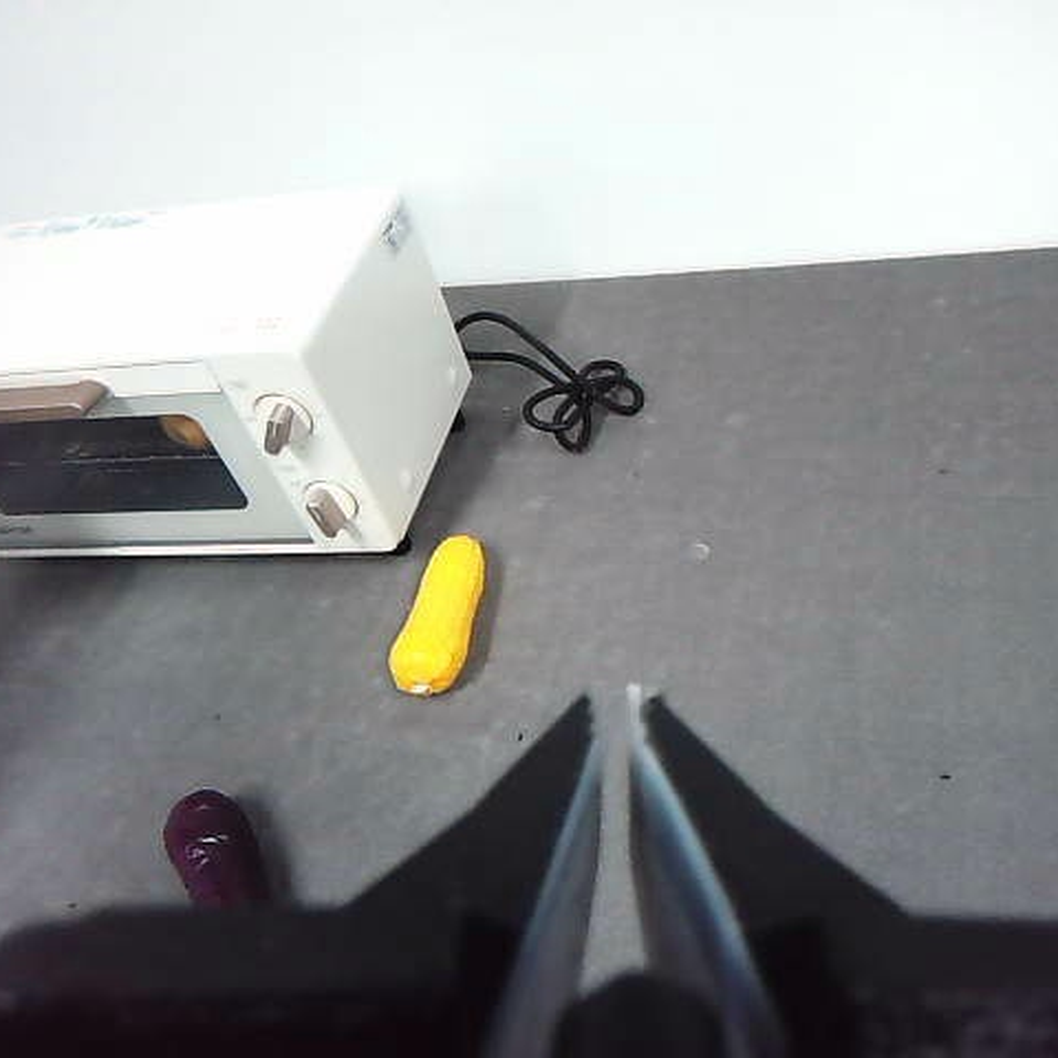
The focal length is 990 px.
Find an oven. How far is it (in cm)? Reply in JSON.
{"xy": [192, 309], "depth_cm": 63.5}
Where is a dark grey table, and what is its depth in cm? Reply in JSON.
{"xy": [962, 488], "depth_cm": 68.7}
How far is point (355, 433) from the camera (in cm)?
64.9
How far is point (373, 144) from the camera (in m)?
0.912
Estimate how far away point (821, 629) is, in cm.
62.6
